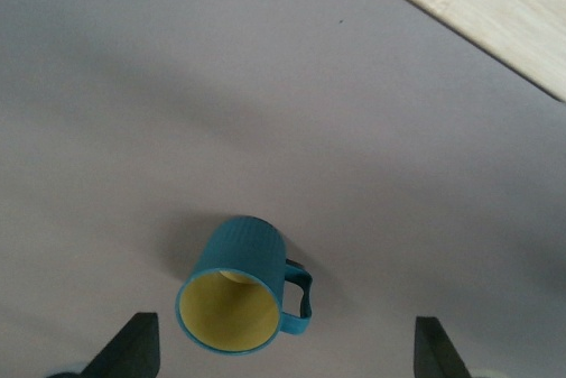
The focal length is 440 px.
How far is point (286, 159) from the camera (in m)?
0.39
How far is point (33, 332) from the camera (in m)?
0.46
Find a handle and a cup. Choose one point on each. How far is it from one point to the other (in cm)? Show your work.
Handle: at (297, 276), depth: about 42.4 cm
Cup: at (215, 321), depth: about 36.9 cm
Gap across the image: about 7.2 cm
Depth gap = 42.4 - 36.9 = 5.5 cm
Distance = sqrt(gap across the image^2 + depth gap^2) = sqrt(7.2^2 + 5.5^2) = 9.1 cm
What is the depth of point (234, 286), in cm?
42.1
